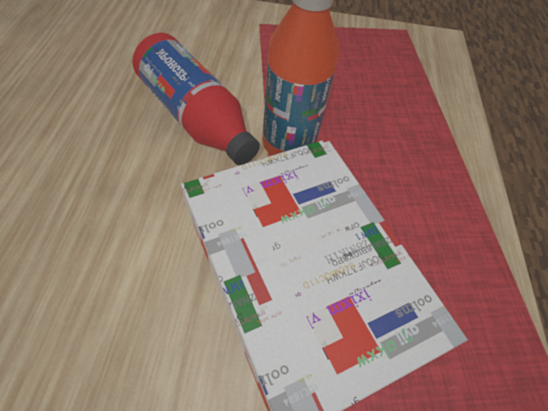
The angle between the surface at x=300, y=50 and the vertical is 26 degrees.
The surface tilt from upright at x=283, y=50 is 26 degrees.
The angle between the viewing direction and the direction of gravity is 33 degrees.
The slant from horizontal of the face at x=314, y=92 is 90 degrees.
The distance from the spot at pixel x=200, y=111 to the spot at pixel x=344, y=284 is 19.7cm.
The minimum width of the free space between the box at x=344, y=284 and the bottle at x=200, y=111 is 1.1cm.
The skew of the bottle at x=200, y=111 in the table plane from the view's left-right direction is 51 degrees.
